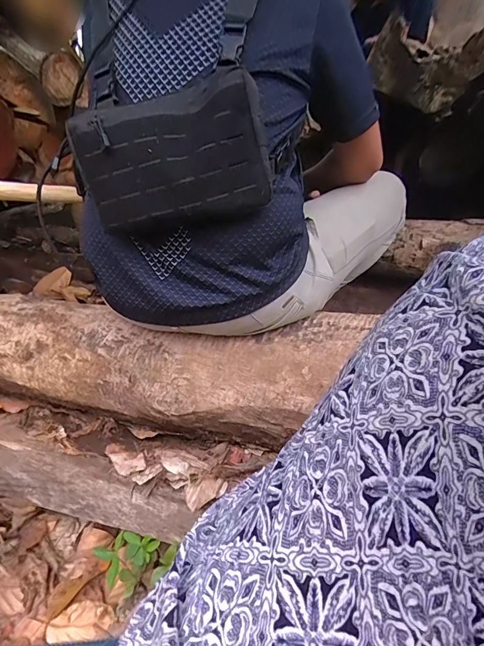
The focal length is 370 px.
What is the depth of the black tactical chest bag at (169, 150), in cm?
47.7
